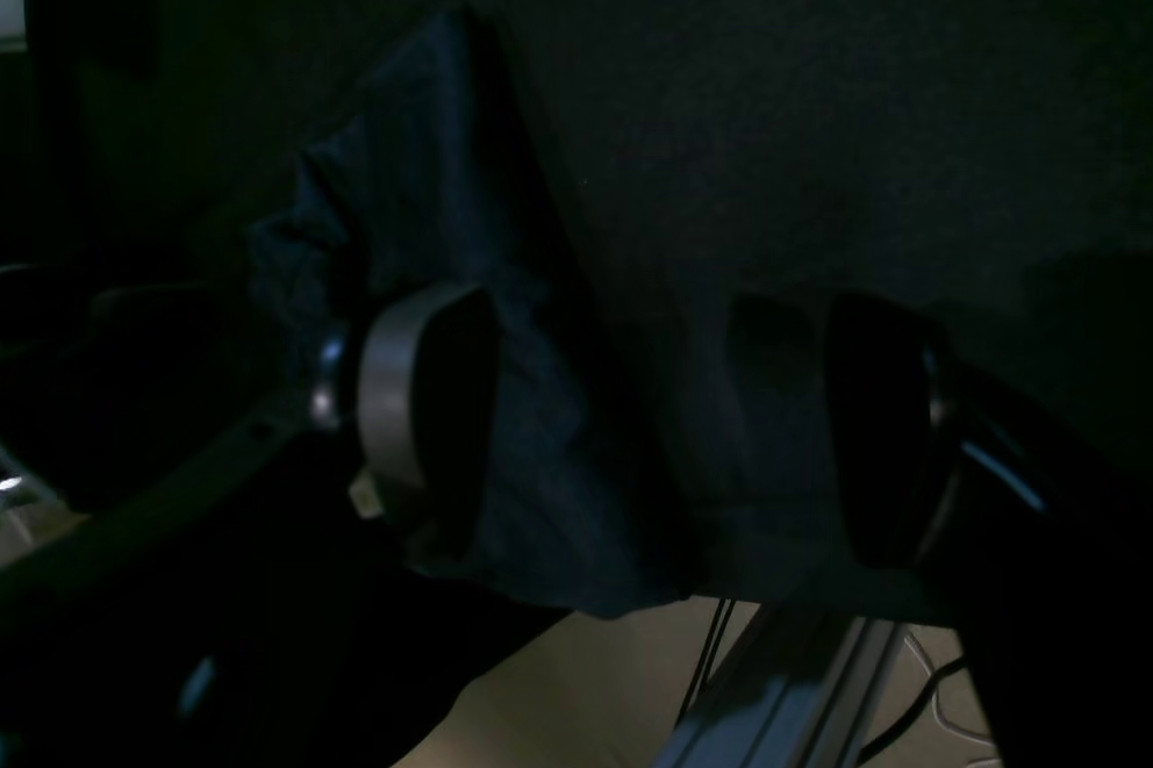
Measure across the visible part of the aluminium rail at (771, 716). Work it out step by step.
True size ≈ 8.3 cm
Endpoints: (708, 692), (859, 751)
Size in the image = √((859 - 708)² + (751 - 692)²) = 162 px
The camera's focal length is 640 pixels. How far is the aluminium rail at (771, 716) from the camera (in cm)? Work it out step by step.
Distance = focal length · true size / size in the image = 640 · 8.3 / 162 = 32.8 cm
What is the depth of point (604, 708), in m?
1.743
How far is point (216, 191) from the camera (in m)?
0.358
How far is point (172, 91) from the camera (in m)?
0.345
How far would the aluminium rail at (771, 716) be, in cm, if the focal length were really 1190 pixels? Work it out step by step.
Distance = focal length · true size / size in the image = 1190 · 8.3 / 162 = 61.0 cm
